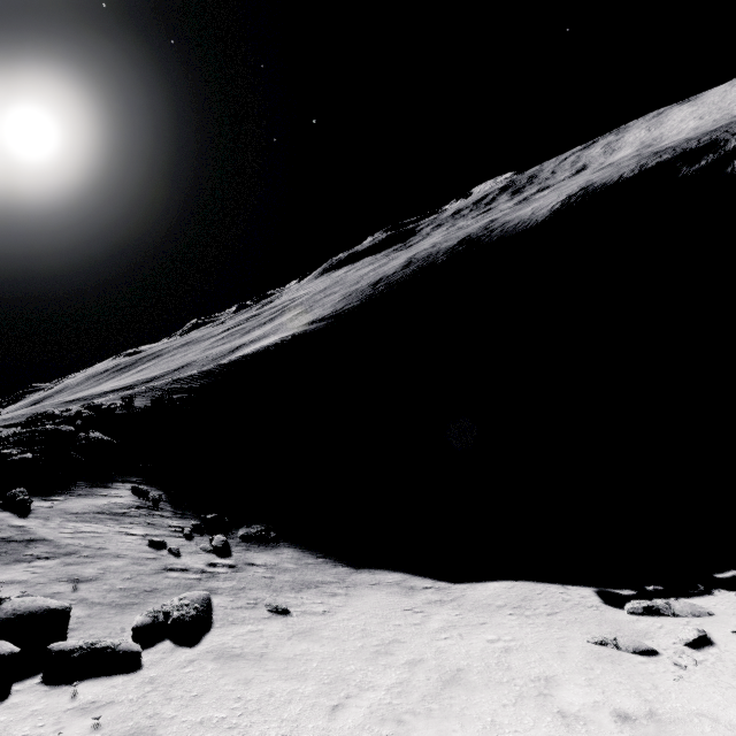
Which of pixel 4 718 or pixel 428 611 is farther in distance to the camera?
pixel 428 611

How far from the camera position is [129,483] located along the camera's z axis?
19.6m

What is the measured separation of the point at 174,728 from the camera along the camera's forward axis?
22.9 ft

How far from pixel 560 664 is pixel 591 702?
153 cm

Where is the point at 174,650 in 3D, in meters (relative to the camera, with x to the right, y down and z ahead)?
(-4.90, 7.14, 9.30)

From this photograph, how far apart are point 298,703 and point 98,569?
8.45 meters

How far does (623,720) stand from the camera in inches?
333

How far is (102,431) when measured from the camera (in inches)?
984

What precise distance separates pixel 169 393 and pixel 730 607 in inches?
1535

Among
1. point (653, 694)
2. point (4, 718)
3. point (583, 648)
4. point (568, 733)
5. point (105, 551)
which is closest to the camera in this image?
point (4, 718)

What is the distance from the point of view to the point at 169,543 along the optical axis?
15.0 metres

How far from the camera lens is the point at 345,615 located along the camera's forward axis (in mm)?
12312

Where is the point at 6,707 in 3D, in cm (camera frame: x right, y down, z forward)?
(-680, 638, 691)

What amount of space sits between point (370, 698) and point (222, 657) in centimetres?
383

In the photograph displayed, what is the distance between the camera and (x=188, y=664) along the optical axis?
8828mm

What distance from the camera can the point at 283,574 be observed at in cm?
1462

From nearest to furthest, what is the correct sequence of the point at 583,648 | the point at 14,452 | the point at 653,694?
the point at 653,694, the point at 583,648, the point at 14,452

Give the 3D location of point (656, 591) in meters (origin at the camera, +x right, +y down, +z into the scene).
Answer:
(11.25, 8.74, 14.38)

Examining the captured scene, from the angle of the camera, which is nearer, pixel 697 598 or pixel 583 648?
pixel 583 648

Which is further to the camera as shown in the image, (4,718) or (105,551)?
(105,551)

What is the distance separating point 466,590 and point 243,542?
390 inches

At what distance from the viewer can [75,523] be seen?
582 inches

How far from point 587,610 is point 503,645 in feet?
15.0
